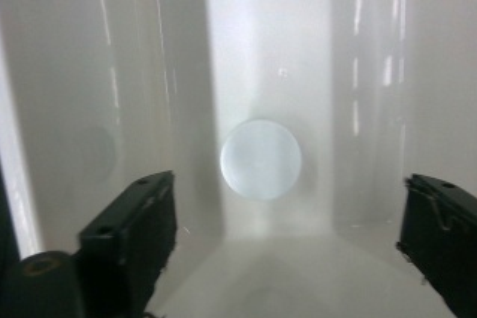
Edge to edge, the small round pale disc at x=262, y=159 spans 5.4 centimetres.
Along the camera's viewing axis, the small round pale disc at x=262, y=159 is 21.8 centimetres out.
